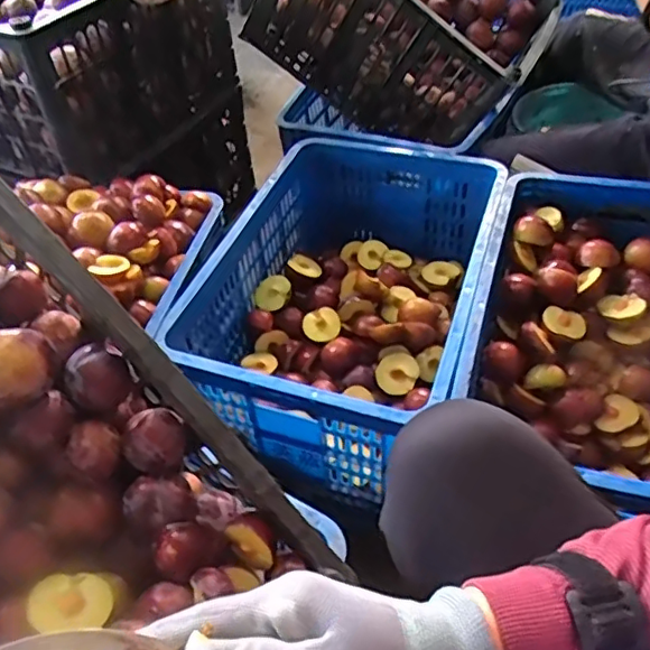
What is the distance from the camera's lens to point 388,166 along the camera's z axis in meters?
1.109

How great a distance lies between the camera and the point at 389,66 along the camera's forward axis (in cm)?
116.0

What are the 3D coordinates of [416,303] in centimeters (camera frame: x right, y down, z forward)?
(14.3, -3.4, 99.0)

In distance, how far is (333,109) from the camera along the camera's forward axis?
1258 mm

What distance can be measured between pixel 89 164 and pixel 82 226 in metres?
0.249

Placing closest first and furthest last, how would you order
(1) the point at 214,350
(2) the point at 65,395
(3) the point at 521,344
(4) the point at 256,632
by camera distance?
1. (4) the point at 256,632
2. (2) the point at 65,395
3. (3) the point at 521,344
4. (1) the point at 214,350

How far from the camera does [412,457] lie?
19.81 inches

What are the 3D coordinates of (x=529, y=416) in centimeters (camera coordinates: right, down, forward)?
(27.1, 12.1, 83.7)

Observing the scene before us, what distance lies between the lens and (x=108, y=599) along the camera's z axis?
456 mm

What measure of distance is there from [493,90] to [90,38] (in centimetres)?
66.5

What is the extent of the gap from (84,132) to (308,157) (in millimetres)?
378

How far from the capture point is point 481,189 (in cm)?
105.2

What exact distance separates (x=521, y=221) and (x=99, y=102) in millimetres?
694

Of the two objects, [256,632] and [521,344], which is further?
[521,344]

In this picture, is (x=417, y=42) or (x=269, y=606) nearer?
(x=269, y=606)

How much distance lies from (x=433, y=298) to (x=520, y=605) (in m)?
0.790

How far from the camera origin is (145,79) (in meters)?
1.103

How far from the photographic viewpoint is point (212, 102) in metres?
1.296

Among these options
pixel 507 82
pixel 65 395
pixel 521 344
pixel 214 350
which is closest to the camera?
pixel 65 395

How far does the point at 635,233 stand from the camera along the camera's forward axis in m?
1.009

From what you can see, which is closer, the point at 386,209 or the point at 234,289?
the point at 234,289

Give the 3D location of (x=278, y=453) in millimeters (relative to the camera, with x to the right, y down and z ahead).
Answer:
(-63, 174, 857)

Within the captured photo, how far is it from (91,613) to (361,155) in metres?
0.856
